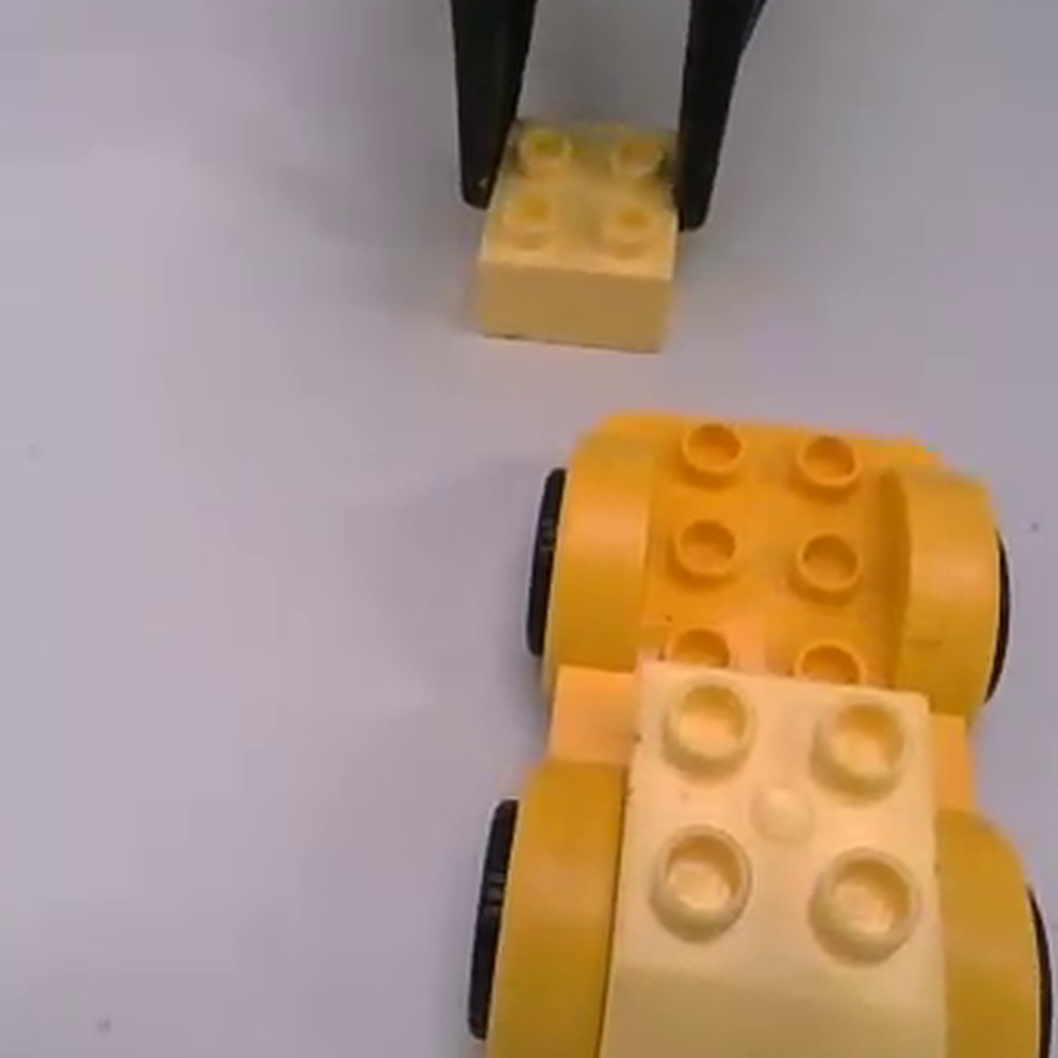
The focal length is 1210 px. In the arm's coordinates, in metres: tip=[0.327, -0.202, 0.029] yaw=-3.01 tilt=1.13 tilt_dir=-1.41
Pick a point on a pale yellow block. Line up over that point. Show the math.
Pale yellow block: at (776, 924)
Going straight down, the gripper lands at: (541, 971)
Gap right in the picture ≈ 0.023 m
Gap up in the picture ≈ 0.002 m
Picture right, in the arm's axes = (cos(yaw), sin(yaw)) = (cos(-3.01), sin(-3.01)) = (-0.991, -0.131)
Picture up, in the arm's axes = (-sin(yaw), cos(yaw)) = (0.131, -0.991)
Move = gap right × picture right + gap up × picture up = 0.023 × (-0.991, -0.131) + 0.002 × (0.131, -0.991) = (-0.023, -0.005) m
Goal = tip + move = (0.327, -0.202) + (-0.023, -0.005) = (0.304, -0.207) m
Distance to move = √((-0.023)² + (-0.005)²) = 0.024 m
Lined up before moving (within 0.02 m)? 0.024 ≥ 0.02, so no
